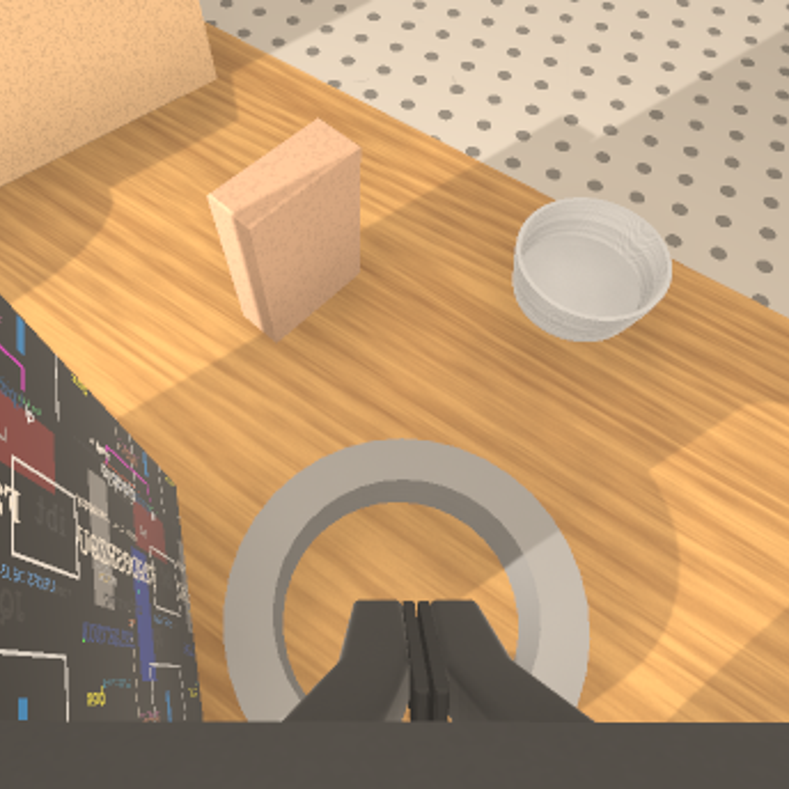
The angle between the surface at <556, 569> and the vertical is 90°.
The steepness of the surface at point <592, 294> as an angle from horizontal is 0°.
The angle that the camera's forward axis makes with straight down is 28°.
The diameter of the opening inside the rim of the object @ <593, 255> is 2 inches.
